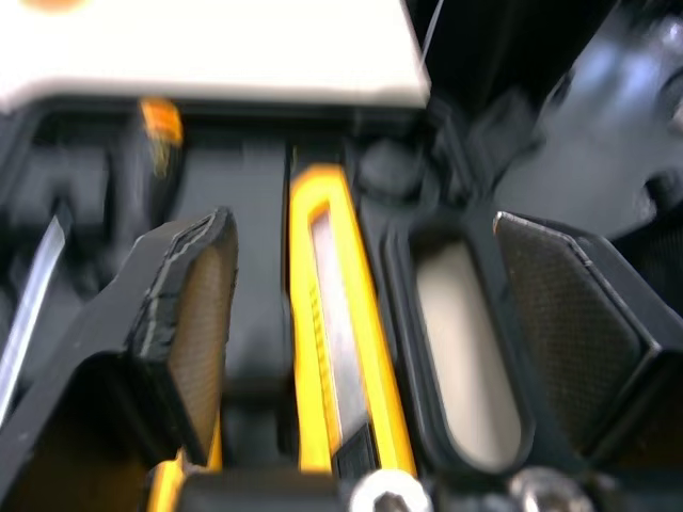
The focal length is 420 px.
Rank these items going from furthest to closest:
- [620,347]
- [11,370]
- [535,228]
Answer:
1. [11,370]
2. [535,228]
3. [620,347]

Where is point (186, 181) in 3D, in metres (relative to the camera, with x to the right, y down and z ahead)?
(-0.067, -0.032, 0.179)

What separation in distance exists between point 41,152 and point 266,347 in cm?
14.3

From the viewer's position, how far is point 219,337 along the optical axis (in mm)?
80

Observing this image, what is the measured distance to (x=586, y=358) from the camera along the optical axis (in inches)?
2.66

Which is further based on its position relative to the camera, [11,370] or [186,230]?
[11,370]

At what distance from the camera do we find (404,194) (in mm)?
191

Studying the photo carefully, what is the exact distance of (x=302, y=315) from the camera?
0.146 m

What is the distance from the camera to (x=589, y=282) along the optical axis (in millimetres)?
67

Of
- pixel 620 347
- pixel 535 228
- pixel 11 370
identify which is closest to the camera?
pixel 620 347

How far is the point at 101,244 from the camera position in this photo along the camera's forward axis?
0.510 feet

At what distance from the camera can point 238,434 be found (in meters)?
0.126

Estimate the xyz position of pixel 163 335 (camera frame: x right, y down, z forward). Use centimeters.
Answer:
(-2.5, 1.1, 5.7)

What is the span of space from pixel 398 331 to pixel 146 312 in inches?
4.11

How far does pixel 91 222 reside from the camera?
161 mm

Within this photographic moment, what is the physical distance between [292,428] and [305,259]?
0.201 feet

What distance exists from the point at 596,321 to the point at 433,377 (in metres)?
0.082

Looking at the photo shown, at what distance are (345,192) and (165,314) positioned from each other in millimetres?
136

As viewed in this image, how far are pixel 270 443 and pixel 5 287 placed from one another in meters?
0.106

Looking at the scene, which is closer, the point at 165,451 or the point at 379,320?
the point at 165,451

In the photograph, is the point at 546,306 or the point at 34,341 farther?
the point at 34,341

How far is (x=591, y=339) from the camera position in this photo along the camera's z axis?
0.217ft

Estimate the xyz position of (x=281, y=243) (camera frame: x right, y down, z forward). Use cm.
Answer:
(-2.4, -0.5, 16.5)
